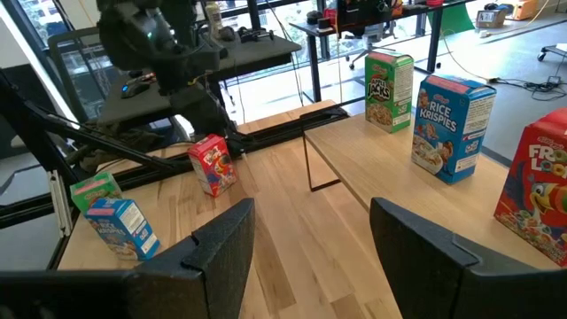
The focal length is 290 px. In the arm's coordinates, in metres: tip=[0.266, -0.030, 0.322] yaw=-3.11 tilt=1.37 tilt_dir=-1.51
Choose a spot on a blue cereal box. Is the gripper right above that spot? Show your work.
Blue cereal box: pixel (455, 100)
Where the gripper would land: below the image
Gap right in the image ≈ 0.168 m
Gap up in the image ≈ 0.227 m
Image right, in the arm's axes = (cos(yaw), sin(yaw)) = (cos(-3.11), sin(-3.11)) = (-1.000, -0.032)
Image up, in the arm's axes = (-sin(yaw), cos(yaw)) = (0.032, -1.000)
Move = gap right * image right + gap up * image up = 0.168 * (-1.000, -0.032) + 0.227 * (0.032, -1.000) = (-0.161, -0.232) m
Target = tip + move = (0.266, -0.030) + (-0.161, -0.232) = (0.105, -0.262) m
Length of the move = sqrt((-0.161)^2 + (-0.232)^2) = 0.282 m
Lined up (within 0.02 m)? 0.282 >= 0.02, so no
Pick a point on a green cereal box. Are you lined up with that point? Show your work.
Green cereal box: pixel (388, 67)
Where the gripper would land: below the image
Gap right in the image ≈ 0.133 m
Gap up in the image ≈ 0.366 m
Image right, in the arm's axes = (cos(yaw), sin(yaw)) = (cos(-3.11), sin(-3.11)) = (-1.000, -0.032)
Image up, in the arm's axes = (-sin(yaw), cos(yaw)) = (0.032, -1.000)
Move = gap right * image right + gap up * image up = 0.133 * (-1.000, -0.032) + 0.366 * (0.032, -1.000) = (-0.121, -0.370) m
Target = tip + move = (0.266, -0.030) + (-0.121, -0.370) = (0.145, -0.400) m
Length of the move = sqrt((-0.121)^2 + (-0.370)^2) = 0.389 m
Lined up (within 0.02 m)? 0.389 >= 0.02, so no
